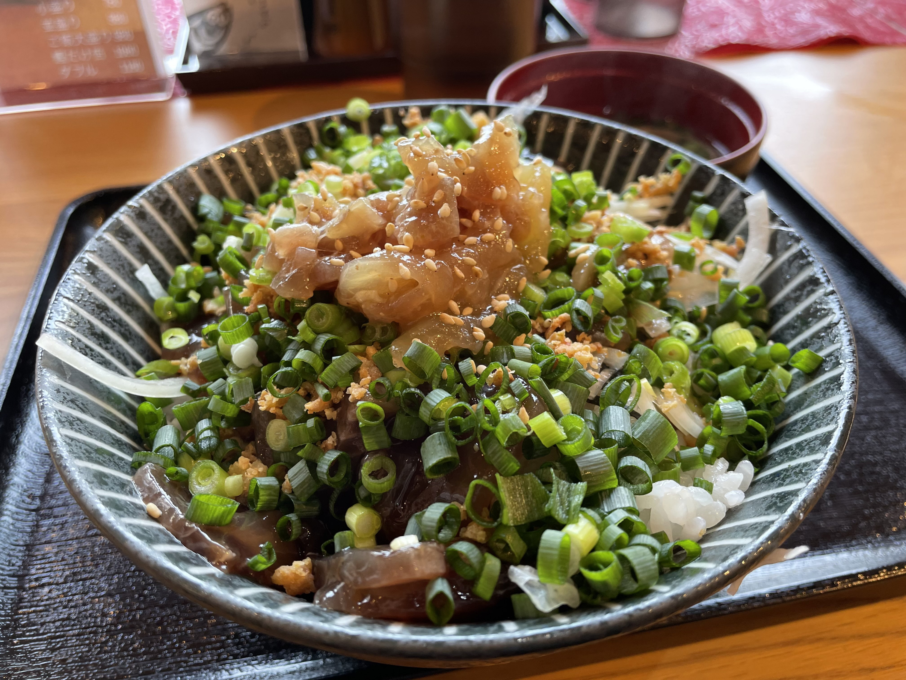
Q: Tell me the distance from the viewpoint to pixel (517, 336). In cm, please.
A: 20.8 cm, roughly.
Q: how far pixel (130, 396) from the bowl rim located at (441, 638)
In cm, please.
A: Around 12.2 cm.
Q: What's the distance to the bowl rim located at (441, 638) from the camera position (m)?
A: About 0.148 m.
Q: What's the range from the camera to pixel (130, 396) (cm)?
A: Around 21.9 cm.
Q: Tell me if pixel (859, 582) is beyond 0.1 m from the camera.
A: Yep.
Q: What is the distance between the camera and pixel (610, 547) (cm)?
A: Its depth is about 17.0 cm.
